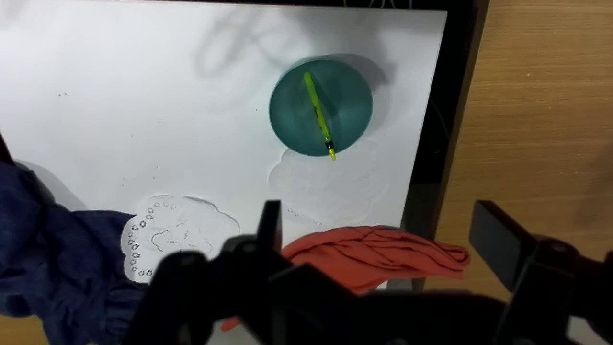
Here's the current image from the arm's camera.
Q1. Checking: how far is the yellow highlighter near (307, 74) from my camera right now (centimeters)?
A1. 59.9cm

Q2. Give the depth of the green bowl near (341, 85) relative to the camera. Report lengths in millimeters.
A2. 618mm

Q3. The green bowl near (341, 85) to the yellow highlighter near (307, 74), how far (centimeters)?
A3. 6.4cm

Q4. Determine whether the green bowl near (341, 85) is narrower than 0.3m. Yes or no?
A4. yes

